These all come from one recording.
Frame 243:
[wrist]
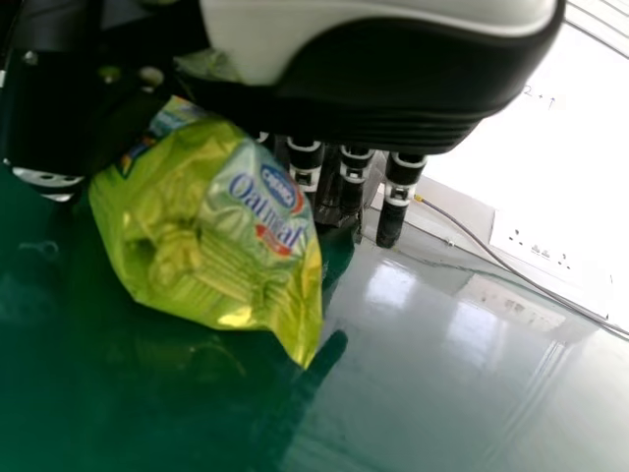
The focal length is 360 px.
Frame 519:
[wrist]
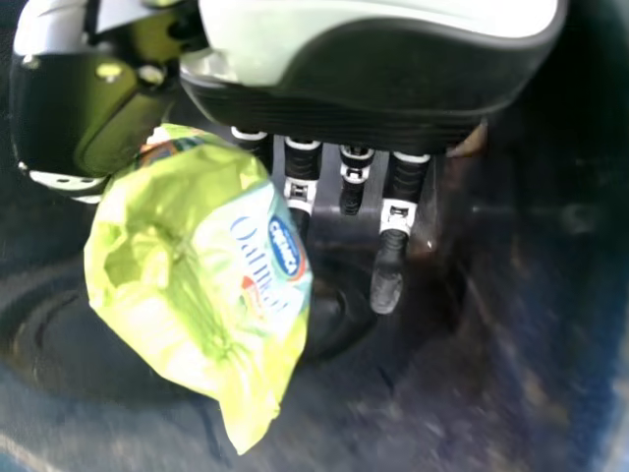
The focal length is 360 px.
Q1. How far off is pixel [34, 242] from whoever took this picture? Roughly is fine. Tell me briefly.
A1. Roughly 0.21 metres from the viewpoint.

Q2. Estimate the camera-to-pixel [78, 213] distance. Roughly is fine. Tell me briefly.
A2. Approximately 0.24 metres.

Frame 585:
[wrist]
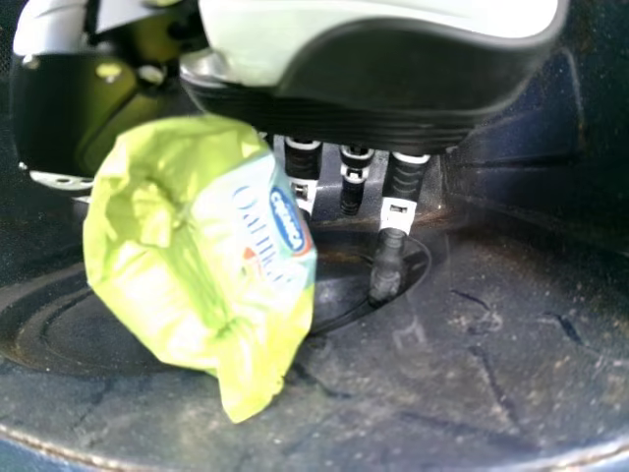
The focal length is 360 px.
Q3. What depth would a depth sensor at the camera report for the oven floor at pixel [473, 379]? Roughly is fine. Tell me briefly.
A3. 0.06 metres from the camera.

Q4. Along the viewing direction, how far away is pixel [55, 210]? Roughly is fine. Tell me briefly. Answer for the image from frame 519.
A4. Close to 0.23 metres.

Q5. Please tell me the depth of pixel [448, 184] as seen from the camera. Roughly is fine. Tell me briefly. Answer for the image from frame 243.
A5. 0.69 metres, roughly.

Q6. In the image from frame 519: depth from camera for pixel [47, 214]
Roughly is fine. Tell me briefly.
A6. Its depth is about 0.22 metres.

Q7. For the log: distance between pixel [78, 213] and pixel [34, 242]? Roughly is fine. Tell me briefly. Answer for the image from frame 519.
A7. roughly 0.04 metres

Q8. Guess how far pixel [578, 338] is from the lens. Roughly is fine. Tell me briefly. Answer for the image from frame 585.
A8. Maybe 0.06 metres.

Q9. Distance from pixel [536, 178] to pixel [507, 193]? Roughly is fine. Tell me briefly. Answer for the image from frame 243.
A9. That's roughly 0.07 metres.

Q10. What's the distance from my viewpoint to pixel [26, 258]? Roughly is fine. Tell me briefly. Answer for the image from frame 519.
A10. 0.20 metres or so.

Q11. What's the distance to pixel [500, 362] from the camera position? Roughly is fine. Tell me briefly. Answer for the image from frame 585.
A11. 0.06 metres, roughly.

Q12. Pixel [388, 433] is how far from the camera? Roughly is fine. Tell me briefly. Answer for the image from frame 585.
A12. 0.05 metres or so.

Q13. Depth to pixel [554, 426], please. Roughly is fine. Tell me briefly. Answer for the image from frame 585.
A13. 0.04 metres or so.

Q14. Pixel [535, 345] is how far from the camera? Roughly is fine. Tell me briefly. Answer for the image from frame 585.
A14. Somewhere near 0.07 metres.

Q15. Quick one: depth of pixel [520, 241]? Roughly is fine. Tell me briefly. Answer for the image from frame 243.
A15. Estimated at 0.62 metres.

